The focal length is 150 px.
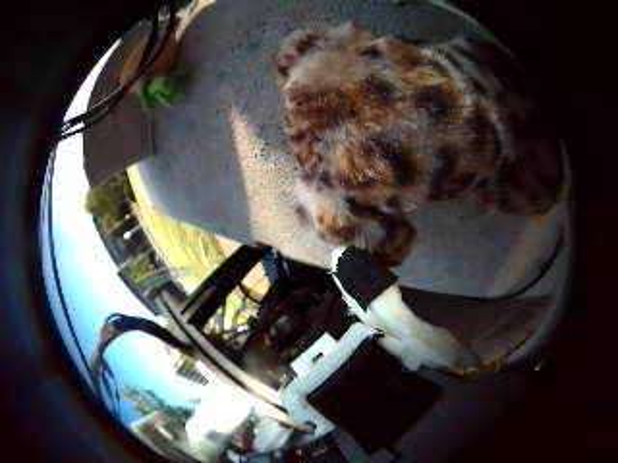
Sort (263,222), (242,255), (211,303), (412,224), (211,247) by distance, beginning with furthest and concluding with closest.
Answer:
1. (211,247)
2. (242,255)
3. (211,303)
4. (263,222)
5. (412,224)

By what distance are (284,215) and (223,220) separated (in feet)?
0.40

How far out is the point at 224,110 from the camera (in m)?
0.10

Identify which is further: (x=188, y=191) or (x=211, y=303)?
(x=211, y=303)

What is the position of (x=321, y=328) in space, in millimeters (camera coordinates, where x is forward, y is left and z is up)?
(190, -20, -150)

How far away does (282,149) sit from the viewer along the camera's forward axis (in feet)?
0.33

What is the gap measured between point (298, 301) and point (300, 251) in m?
0.25

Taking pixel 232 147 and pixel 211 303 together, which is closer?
pixel 232 147

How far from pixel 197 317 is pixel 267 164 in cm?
30.1

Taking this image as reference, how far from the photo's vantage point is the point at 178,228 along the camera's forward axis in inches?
82.27

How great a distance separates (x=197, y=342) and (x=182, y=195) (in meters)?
0.29

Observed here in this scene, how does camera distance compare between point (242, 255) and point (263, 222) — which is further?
point (242, 255)

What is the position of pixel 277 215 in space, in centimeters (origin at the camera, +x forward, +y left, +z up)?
(14.5, 3.1, 1.3)

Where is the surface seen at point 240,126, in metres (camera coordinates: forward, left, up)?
(0.101, 0.057, 0.085)

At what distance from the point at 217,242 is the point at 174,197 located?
4.918ft

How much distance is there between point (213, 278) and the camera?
27.0 centimetres

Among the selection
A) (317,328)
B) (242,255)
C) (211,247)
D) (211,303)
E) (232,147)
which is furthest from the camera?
(211,247)

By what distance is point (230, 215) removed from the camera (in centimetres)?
18.2

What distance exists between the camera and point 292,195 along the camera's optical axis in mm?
123

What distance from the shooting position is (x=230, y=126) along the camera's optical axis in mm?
104

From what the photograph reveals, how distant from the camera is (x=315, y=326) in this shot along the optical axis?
19.4 cm

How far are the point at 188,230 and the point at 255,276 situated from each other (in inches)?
52.07

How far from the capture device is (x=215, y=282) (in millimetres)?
265
